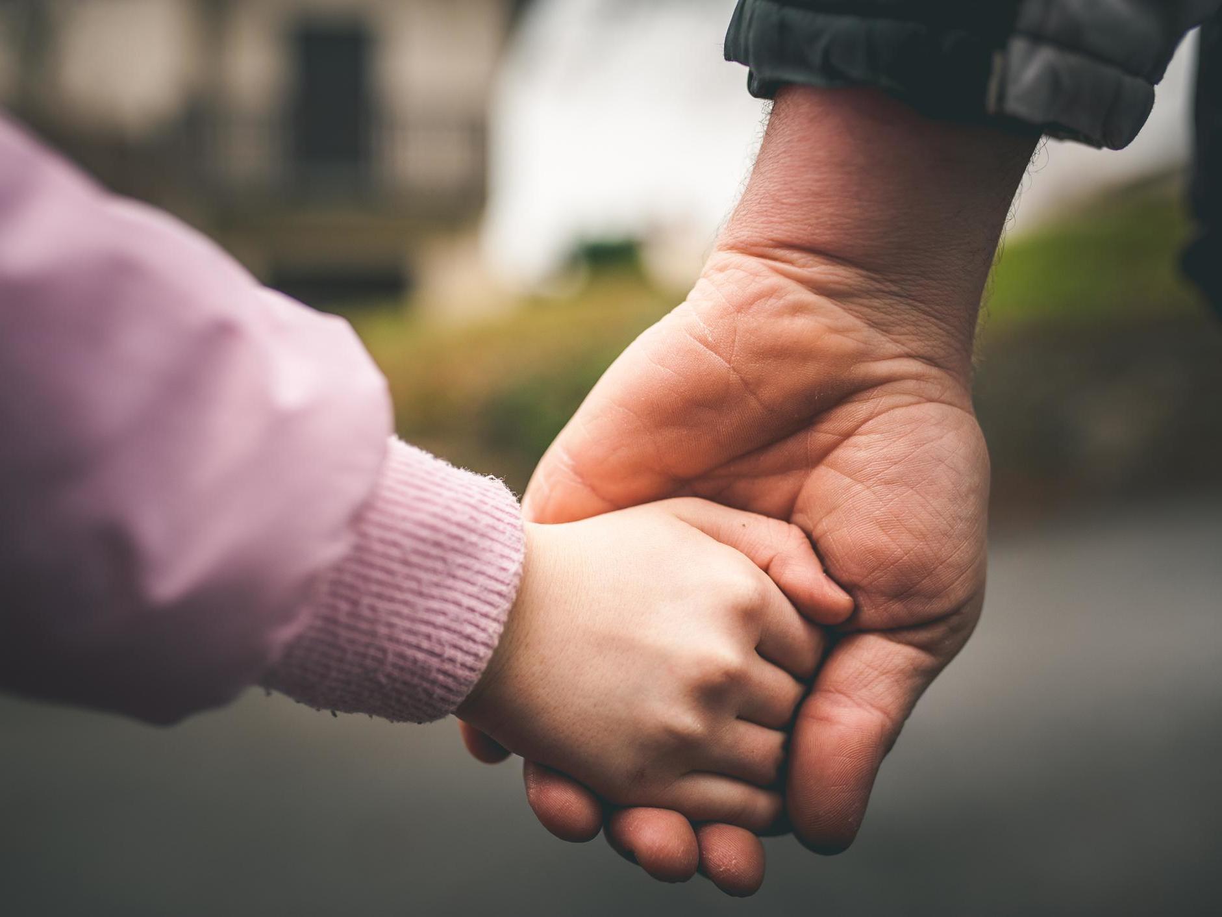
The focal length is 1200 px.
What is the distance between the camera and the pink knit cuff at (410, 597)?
0.27 m
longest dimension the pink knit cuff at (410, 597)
0.06 m
